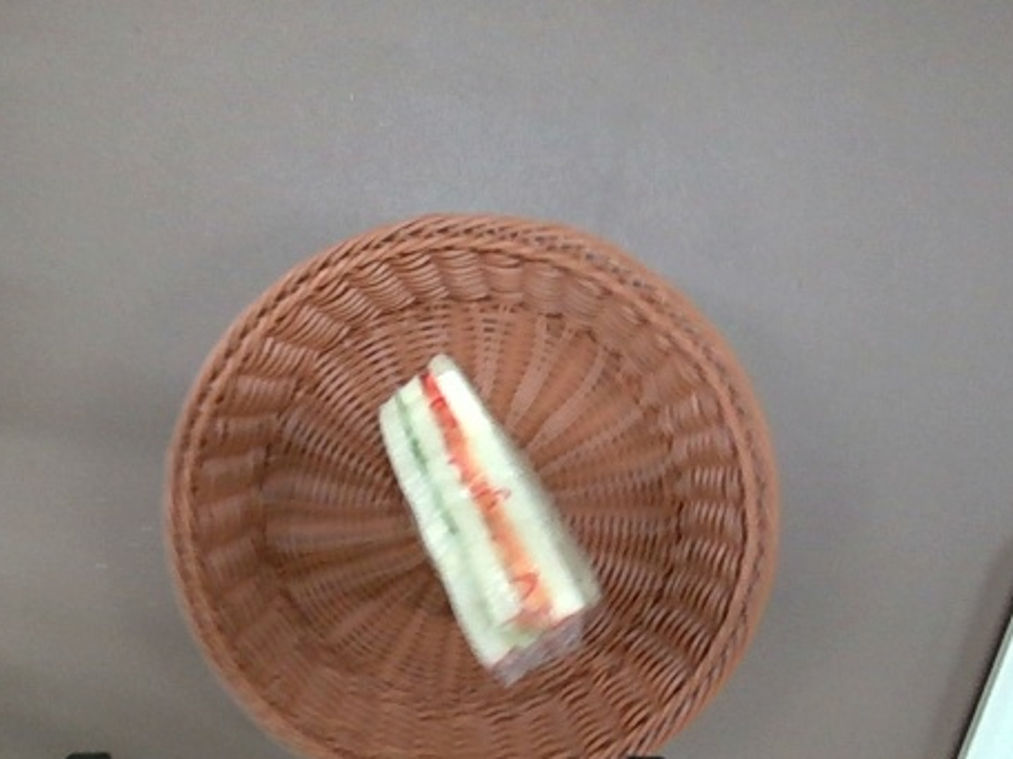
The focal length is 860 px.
Query: Could you tell me the width of the sandwich located at 485,527? (in cm)
Result: To grasp the sandwich located at 485,527, the gripper must open about 6 centimeters.
